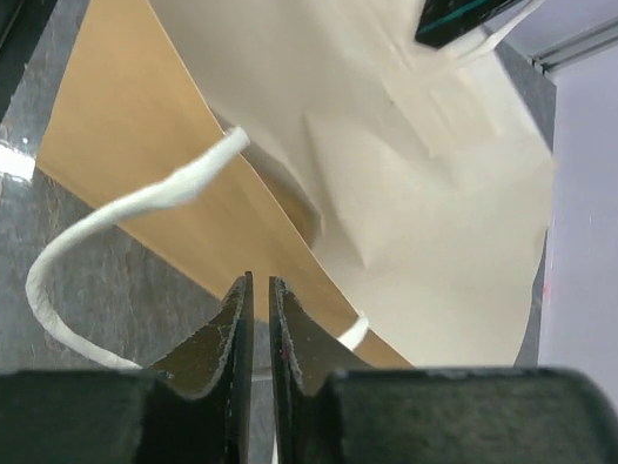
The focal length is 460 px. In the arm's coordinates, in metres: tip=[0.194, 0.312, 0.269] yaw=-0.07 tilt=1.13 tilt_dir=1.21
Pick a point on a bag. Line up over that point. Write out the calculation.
Bag: at (408, 146)
Where the gripper would land: (97, 308)
Offset right in the image ~ 0.113 m
Offset up in the image ~ 0.084 m
Image right, in the arm's axes = (cos(yaw), sin(yaw)) = (cos(-0.07), sin(-0.07)) = (0.998, -0.070)
Image up, in the arm's axes = (-sin(yaw), cos(yaw)) = (0.070, 0.998)
Move = offset right * image right + offset up * image up = 0.113 * (0.998, -0.070) + 0.084 * (0.070, 0.998) = (0.119, 0.076) m
Target = tip + move = (0.194, 0.312) + (0.119, 0.076) = (0.313, 0.388) m
Length of the move = sqrt(0.119**2 + 0.076**2) = 0.141 m
Lined up before moving (within 0.02 m)? 0.141 >= 0.02, so no
